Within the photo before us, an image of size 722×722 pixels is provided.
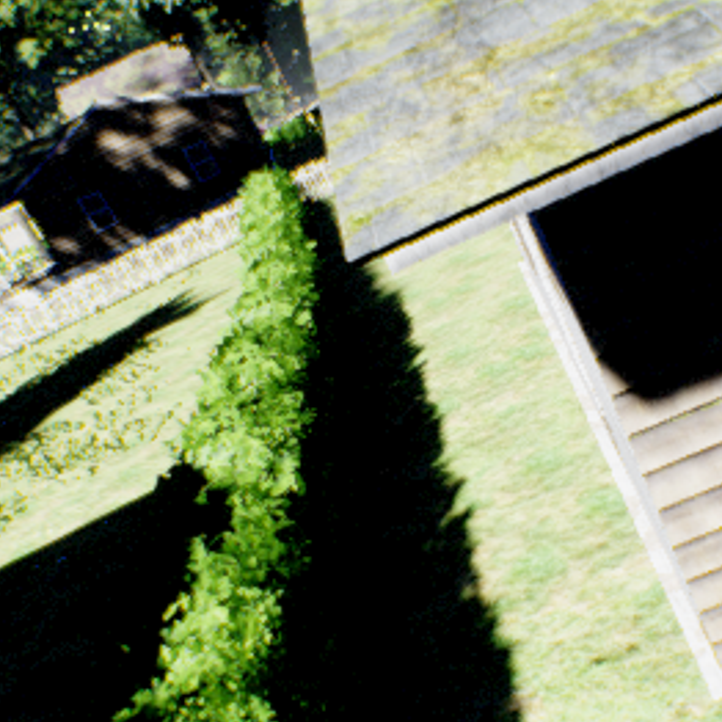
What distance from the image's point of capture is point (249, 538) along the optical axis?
5.98 metres

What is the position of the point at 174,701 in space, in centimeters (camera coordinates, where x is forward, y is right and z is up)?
(463, -93, -176)

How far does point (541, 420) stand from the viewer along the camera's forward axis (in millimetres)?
9248

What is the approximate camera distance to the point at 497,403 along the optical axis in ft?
33.3

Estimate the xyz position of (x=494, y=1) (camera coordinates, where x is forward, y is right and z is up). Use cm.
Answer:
(345, 54, 139)

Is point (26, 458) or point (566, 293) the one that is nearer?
point (566, 293)

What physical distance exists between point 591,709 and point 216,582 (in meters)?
2.48

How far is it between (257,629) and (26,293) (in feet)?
129

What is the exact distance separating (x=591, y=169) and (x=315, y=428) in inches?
273

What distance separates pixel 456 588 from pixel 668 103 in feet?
18.2

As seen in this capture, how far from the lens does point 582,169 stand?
8.37 ft

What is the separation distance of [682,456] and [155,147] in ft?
127

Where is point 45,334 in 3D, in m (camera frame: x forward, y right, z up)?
(32.75, -10.74, 0.81)

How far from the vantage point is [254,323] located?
1067 cm

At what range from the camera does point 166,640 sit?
5199mm

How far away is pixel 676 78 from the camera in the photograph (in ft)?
8.16

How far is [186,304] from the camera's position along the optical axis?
2633 cm

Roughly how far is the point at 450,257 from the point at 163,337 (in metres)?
9.14

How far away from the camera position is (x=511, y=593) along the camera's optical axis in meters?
6.83
